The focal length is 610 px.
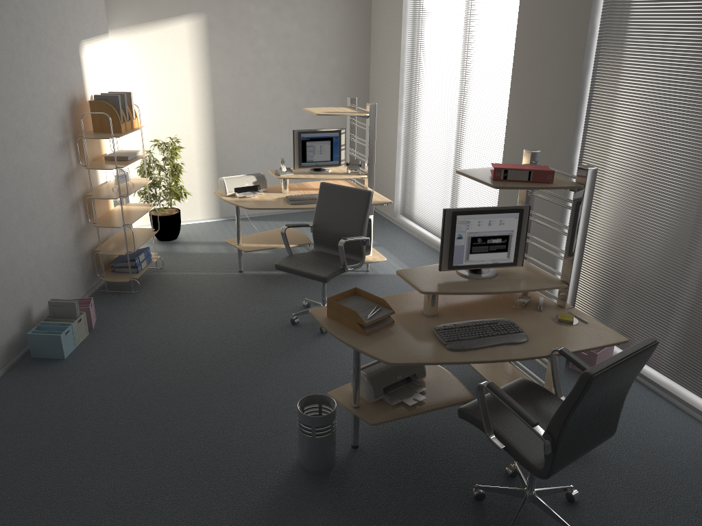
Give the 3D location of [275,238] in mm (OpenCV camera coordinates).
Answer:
(-737, -246, 5973)

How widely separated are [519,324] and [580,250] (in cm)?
55

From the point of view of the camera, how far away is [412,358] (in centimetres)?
300

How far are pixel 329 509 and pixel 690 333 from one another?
8.30 ft

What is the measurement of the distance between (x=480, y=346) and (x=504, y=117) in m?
2.88

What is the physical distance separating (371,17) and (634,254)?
179 inches

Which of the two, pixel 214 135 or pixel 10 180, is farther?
pixel 214 135

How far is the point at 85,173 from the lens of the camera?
522 centimetres

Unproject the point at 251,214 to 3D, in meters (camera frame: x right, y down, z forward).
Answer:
(-1.24, -0.61, 7.53)

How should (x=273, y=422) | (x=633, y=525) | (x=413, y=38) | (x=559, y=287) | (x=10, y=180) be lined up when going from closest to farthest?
(x=633, y=525), (x=559, y=287), (x=273, y=422), (x=10, y=180), (x=413, y=38)

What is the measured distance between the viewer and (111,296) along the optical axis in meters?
5.32

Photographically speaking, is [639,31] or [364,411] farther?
[639,31]

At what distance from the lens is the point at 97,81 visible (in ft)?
17.6

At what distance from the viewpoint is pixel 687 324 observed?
3867mm

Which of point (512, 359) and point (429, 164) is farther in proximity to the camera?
point (429, 164)

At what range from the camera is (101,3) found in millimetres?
5393

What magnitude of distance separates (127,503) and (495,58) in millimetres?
4436

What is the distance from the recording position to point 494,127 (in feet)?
17.8

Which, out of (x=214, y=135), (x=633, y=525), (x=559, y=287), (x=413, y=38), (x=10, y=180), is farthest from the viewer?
(x=214, y=135)

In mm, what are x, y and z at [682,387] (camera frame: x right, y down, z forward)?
(2196, 824, 4027)

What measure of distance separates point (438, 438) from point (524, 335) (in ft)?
2.79

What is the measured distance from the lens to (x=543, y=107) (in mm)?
4724

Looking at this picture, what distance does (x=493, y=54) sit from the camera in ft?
17.4
